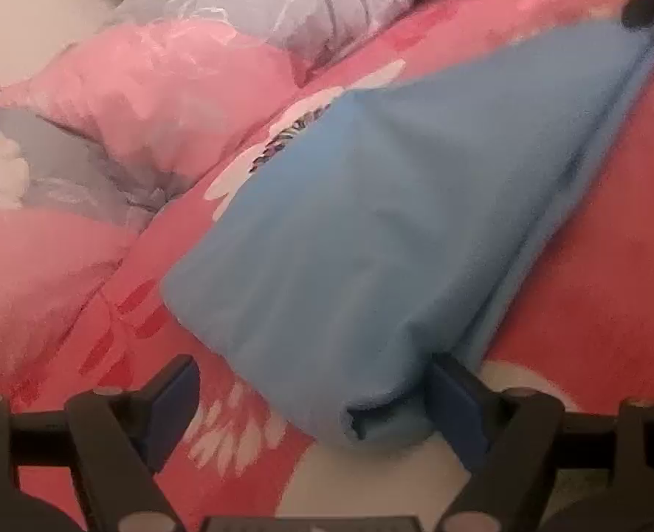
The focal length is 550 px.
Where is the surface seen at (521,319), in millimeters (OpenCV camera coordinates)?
(58, 16, 156)

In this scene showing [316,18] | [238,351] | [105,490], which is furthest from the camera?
[316,18]

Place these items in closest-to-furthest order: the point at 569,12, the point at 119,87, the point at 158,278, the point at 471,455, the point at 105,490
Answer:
the point at 105,490 → the point at 471,455 → the point at 569,12 → the point at 158,278 → the point at 119,87

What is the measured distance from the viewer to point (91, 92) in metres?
0.557

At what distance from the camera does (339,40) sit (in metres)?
0.685

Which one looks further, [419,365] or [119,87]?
[119,87]

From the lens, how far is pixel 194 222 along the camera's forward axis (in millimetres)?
544

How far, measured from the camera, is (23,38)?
7.269 feet

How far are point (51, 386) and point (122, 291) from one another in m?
0.123

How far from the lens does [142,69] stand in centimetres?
56.5

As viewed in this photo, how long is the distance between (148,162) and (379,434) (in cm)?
55.0

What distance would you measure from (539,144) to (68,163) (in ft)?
1.744

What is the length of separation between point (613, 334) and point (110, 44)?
623 mm

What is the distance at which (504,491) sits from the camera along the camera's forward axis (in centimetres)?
7.0

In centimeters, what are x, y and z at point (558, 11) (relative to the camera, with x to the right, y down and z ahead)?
(16.0, -17.1, 32.3)

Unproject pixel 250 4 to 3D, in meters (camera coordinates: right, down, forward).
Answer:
(-0.089, -0.307, 0.592)

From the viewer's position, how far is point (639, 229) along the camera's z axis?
14.9 cm

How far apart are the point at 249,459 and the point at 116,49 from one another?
54.5 cm

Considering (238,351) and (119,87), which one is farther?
(119,87)

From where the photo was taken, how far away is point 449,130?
251 mm

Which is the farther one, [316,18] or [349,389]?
[316,18]

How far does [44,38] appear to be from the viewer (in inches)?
89.13

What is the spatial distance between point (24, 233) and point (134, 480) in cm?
53.7
